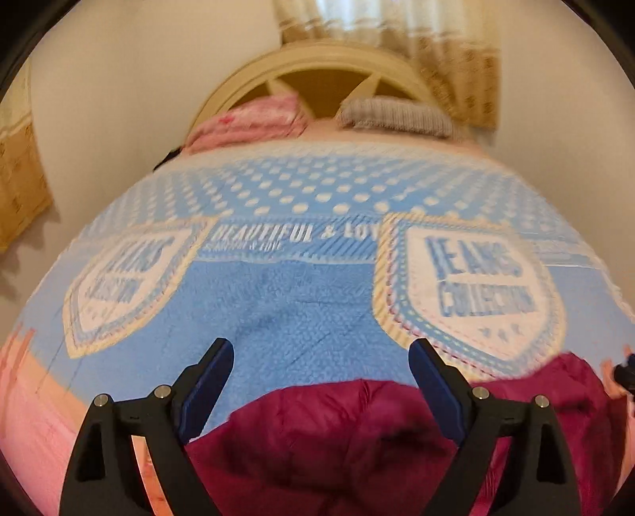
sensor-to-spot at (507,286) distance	27.9 cm
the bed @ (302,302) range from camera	27.8 cm
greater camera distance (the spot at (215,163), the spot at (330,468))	the spot at (215,163)
